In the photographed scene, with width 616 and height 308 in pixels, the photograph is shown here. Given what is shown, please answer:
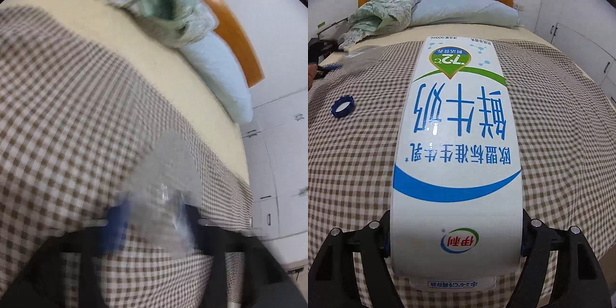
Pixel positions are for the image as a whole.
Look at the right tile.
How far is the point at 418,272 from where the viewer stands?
2.16 inches

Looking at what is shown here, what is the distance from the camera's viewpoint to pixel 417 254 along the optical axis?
58 mm

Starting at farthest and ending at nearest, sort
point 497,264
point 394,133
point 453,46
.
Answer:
point 394,133 → point 453,46 → point 497,264

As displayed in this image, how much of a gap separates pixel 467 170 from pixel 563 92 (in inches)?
16.45

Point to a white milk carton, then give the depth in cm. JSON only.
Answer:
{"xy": [456, 151], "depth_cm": 7.7}

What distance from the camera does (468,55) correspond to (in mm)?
107

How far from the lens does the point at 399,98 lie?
9.38 inches

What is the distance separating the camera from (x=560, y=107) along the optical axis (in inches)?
10.71

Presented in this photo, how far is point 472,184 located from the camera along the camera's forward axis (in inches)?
2.85

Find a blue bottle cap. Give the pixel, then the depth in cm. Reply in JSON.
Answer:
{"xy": [342, 109], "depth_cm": 20.3}

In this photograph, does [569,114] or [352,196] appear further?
[569,114]

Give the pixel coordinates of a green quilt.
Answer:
(378, 21)

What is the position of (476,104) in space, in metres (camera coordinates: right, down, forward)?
(0.009, -0.031, 0.088)

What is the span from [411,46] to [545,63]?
514mm

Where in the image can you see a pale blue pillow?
[463,14]

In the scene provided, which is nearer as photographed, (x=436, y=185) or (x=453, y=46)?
(x=436, y=185)

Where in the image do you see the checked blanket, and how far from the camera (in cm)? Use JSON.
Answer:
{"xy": [562, 142], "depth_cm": 21.7}

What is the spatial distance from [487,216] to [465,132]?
0.046 m

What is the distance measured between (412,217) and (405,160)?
30 mm

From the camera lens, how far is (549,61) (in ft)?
1.461

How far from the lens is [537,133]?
0.724ft

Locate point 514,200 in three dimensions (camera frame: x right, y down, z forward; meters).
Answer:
(0.028, 0.025, 0.072)
